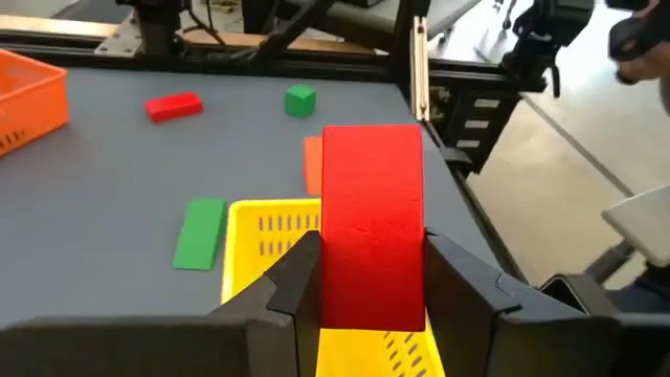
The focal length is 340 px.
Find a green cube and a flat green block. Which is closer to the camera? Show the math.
Green cube: pixel (299, 98), depth: about 42.6 cm
Flat green block: pixel (199, 233), depth: about 27.3 cm
Compare the depths: 27.3 < 42.6
Closer: flat green block
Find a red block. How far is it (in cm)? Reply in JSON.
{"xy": [372, 225], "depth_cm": 10.8}
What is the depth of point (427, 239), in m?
0.096
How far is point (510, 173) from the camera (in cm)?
179.2
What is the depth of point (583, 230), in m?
1.529
